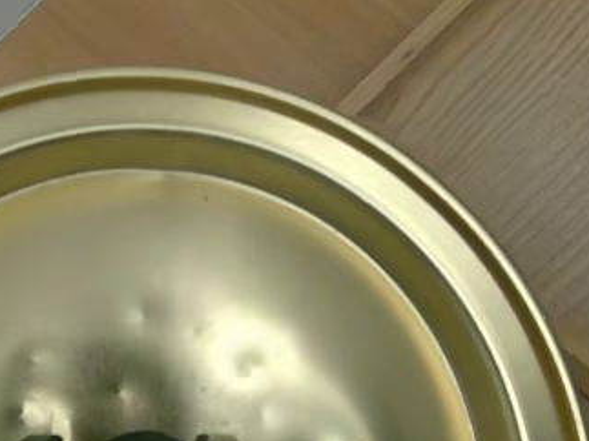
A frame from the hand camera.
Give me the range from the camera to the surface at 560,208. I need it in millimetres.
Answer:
285 millimetres
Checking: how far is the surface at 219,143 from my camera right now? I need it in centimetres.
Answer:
14.0 centimetres
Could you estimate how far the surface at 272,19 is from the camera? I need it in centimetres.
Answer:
32.4 centimetres
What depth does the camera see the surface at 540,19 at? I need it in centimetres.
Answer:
30.9 centimetres
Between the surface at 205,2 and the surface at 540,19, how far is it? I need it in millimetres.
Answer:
142 millimetres
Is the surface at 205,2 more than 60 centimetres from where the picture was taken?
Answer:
Nope
